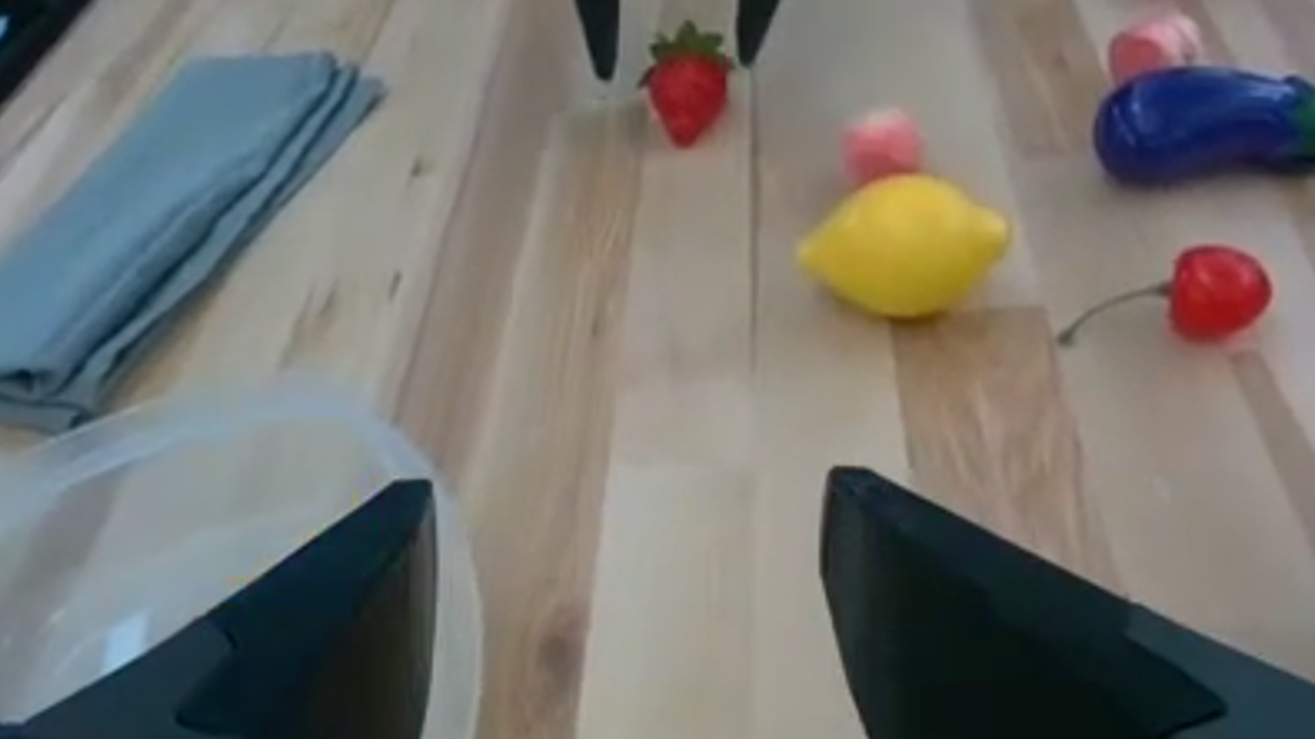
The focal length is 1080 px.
Seen by the camera, which item is not farther right, the yellow fruit at pixel (907, 241) or the red strawberry at pixel (687, 78)? Format: JSON

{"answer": "the red strawberry"}

If your eyes travel up the frame, which of the red strawberry at pixel (687, 78) or the yellow fruit at pixel (907, 241) is the final one they meet? Format: JSON

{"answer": "the red strawberry"}

If the red strawberry at pixel (687, 78) rolls and bumps the yellow fruit at pixel (907, 241), does the yellow fruit at pixel (907, 241) get pushed left or right as the camera sees it? Format: JSON

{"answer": "right"}

